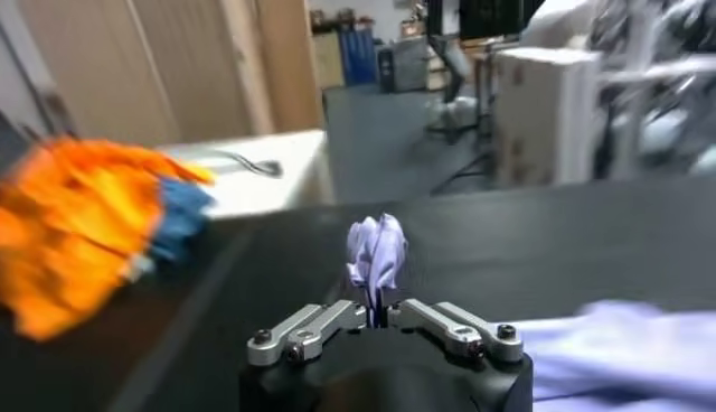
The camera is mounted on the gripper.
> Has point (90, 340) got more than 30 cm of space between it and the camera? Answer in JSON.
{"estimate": true}
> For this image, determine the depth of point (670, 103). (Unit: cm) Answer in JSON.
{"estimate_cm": 182.6}
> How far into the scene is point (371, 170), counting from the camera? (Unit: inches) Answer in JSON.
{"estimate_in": 121.0}
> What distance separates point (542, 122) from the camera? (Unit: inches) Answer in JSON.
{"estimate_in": 52.9}
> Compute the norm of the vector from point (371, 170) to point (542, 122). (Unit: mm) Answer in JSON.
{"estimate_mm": 1819}
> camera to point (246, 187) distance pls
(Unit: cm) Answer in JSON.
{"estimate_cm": 80.8}
